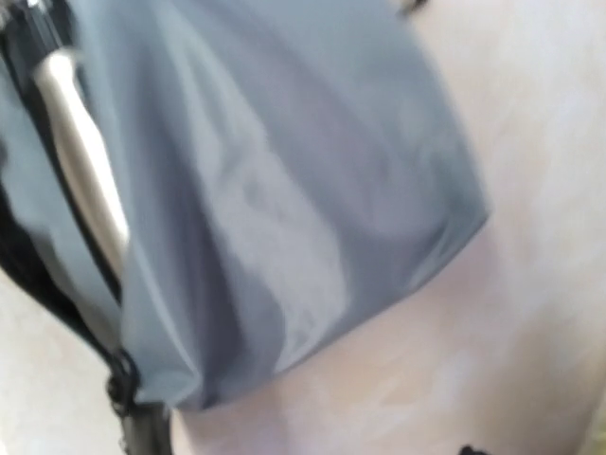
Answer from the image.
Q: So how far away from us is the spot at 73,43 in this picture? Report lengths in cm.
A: 12.6cm
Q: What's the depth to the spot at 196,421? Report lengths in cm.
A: 14.7cm
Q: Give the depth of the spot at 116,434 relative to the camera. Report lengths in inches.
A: 5.5in
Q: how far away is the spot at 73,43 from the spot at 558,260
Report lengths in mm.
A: 195mm
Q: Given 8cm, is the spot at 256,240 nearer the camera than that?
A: no
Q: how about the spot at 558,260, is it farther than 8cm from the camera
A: yes
